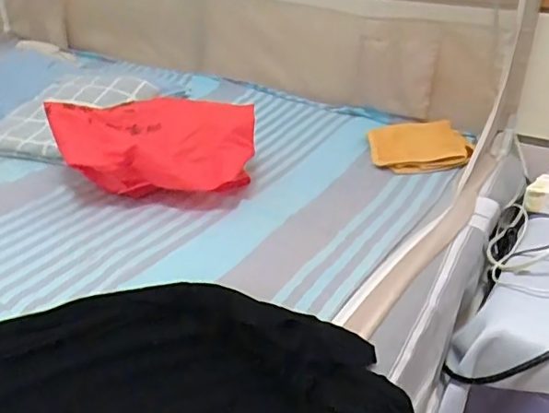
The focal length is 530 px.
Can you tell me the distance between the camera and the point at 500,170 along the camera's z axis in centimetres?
109.2

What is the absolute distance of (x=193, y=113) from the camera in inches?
37.82

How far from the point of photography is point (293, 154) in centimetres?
115.4

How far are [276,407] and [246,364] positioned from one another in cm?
5.5

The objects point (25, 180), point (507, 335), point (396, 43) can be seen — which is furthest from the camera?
point (396, 43)

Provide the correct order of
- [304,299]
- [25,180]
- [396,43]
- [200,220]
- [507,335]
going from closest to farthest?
[304,299] → [507,335] → [200,220] → [25,180] → [396,43]

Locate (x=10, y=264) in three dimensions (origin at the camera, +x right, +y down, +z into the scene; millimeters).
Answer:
(-387, 84, 782)

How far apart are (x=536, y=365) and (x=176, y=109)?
27.83 inches

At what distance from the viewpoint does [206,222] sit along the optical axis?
85.7cm

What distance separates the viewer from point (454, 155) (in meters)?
1.069

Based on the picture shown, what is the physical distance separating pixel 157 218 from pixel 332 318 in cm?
35.4

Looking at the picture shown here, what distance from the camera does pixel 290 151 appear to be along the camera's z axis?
1169 millimetres

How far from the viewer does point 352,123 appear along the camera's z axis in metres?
1.264

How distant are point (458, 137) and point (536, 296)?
0.419 metres

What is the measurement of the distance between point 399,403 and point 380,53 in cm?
80.9

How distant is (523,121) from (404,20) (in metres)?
0.368

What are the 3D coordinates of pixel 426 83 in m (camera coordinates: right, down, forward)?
(0.329, -0.265, 1.151)

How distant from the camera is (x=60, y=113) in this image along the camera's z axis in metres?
0.911

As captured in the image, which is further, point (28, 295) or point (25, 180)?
point (25, 180)

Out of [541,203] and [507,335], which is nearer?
[507,335]

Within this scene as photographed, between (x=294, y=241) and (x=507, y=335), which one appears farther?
(x=294, y=241)

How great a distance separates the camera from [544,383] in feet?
2.397

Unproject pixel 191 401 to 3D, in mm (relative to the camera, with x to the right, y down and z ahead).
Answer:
(-85, 199, 545)
